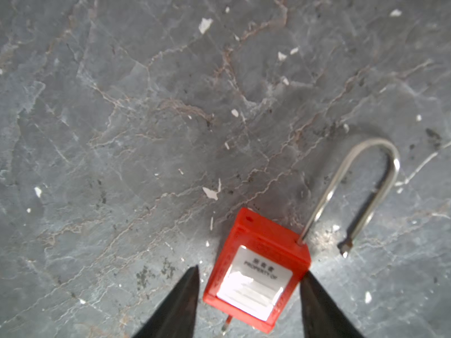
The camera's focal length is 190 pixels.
### Along the image's horizontal, which way should someone push the shackle located at 387,146 to move it toward the open-shackle padlock located at 263,262, left or right? Format: JSON
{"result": "left"}

### Viewing this photo on a small screen that starts at the top and scrolls down, which of the open-shackle padlock located at 263,262 or the shackle located at 387,146 comes into view last? Format: JSON
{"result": "the open-shackle padlock"}

### In image pixels, stepping by dx = x of the open-shackle padlock located at 263,262 minus x of the shackle located at 387,146 moves you which way, right or left? Format: JSON
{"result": "left"}

### If the photo is trimmed a little at a time from the top, which of the open-shackle padlock located at 263,262 or the shackle located at 387,146 gets cut off first? Format: JSON
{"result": "the shackle"}

